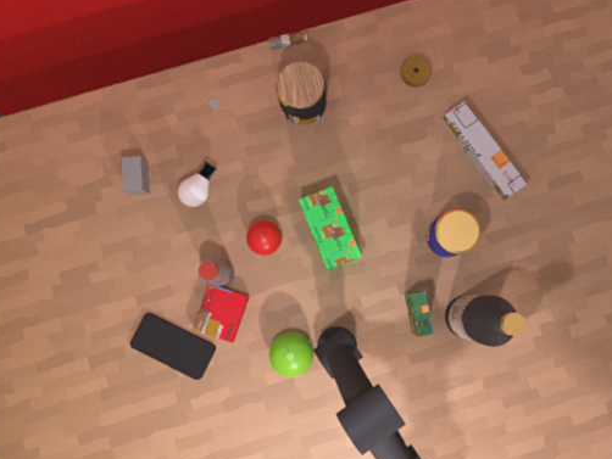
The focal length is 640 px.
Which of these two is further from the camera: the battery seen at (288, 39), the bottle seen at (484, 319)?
battery
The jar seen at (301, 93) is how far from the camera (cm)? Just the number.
106.3
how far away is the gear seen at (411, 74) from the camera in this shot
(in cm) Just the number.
115.6
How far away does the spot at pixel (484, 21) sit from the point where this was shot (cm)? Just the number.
118.2
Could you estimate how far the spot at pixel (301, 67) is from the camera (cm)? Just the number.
106.8
